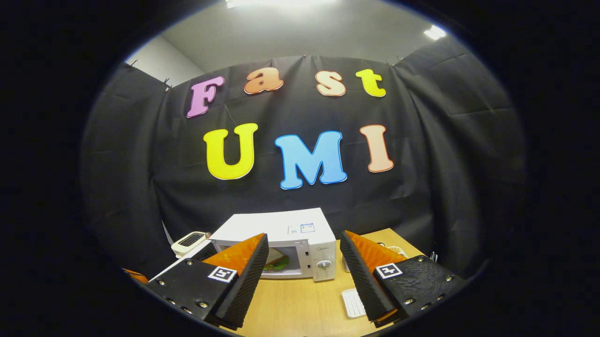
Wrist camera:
Now find how far the spot at pixel (276, 262) is from point (363, 170). Write numbers in words. Sixty-six centimetres
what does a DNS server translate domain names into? IP addresses
Which is nearer to us in this shot, point (326, 74) or the microwave at pixel (286, 239)? The microwave at pixel (286, 239)
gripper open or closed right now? Open
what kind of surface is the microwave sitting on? Light wood tabletop
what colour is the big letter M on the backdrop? Blue
